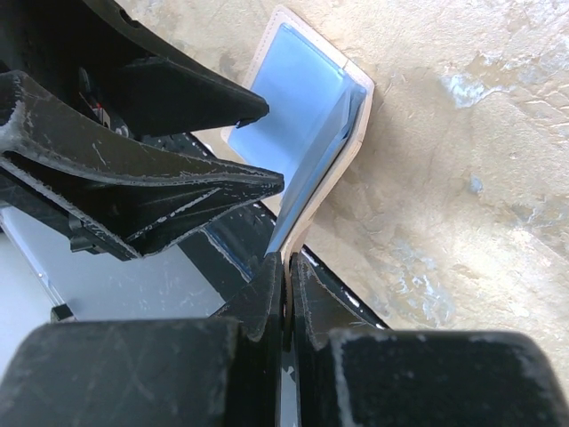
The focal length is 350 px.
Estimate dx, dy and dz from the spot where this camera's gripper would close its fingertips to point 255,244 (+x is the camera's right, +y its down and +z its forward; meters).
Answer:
(-0.028, 0.003, 0.137)

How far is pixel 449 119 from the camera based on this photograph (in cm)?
17.5

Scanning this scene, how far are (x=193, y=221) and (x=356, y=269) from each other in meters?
0.117

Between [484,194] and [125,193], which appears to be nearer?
[125,193]

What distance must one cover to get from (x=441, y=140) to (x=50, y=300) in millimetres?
814

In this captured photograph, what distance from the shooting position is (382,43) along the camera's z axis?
183 millimetres

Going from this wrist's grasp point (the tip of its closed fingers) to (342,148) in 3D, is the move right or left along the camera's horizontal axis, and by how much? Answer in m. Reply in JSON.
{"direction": "right", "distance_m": 0.023}

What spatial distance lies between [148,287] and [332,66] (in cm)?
33.6

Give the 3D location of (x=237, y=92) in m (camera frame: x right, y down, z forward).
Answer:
(-0.028, -0.065, 0.179)

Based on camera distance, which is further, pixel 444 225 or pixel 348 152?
pixel 444 225

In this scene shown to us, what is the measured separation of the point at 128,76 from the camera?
0.509 feet

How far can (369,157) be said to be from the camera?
207 millimetres

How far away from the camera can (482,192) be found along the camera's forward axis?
176 millimetres

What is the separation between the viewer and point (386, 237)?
0.710 ft

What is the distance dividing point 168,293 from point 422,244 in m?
0.294

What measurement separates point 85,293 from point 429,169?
1.884ft

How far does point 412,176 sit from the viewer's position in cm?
19.5

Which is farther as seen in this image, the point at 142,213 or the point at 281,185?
the point at 281,185

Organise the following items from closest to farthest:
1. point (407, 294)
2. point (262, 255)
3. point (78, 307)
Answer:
point (407, 294)
point (262, 255)
point (78, 307)

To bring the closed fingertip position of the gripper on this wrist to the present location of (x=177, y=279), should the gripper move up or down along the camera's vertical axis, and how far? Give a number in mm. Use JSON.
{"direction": "down", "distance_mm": 47}

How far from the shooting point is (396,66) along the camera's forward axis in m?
0.183

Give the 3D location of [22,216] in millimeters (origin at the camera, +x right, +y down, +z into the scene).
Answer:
(-504, -4, 647)

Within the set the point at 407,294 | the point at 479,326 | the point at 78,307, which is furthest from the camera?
the point at 78,307

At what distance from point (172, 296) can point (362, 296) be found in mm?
237

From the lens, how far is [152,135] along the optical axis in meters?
0.195

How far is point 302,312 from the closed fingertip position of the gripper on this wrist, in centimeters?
6.6

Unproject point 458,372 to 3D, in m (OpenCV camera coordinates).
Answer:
(0.015, 0.014, 0.031)
